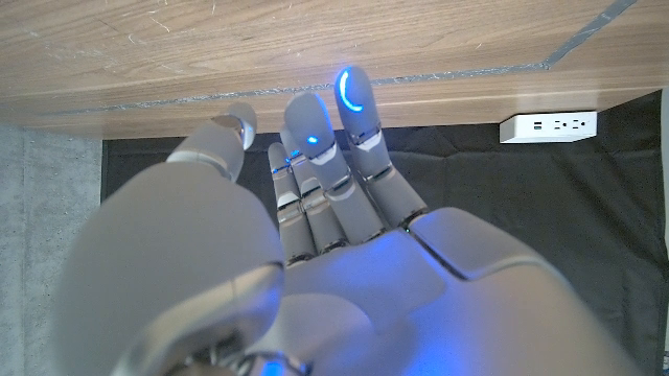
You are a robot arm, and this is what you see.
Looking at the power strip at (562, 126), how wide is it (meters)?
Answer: 0.05 m
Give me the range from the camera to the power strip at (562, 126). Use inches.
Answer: 18 in
